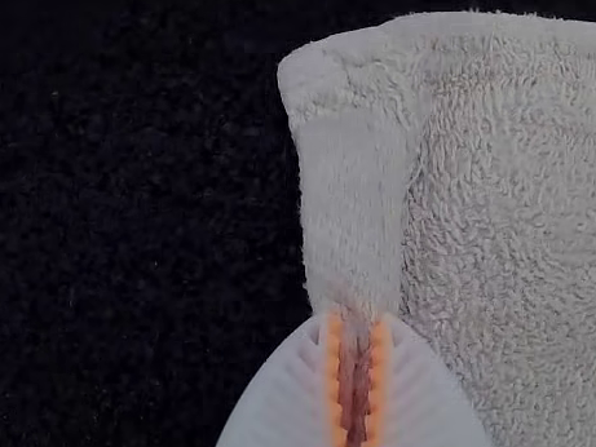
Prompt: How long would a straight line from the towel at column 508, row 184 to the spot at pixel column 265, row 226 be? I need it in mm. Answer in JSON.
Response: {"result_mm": 46}

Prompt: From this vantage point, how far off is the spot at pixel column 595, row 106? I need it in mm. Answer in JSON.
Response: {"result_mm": 133}

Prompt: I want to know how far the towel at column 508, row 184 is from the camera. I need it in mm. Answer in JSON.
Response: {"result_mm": 128}

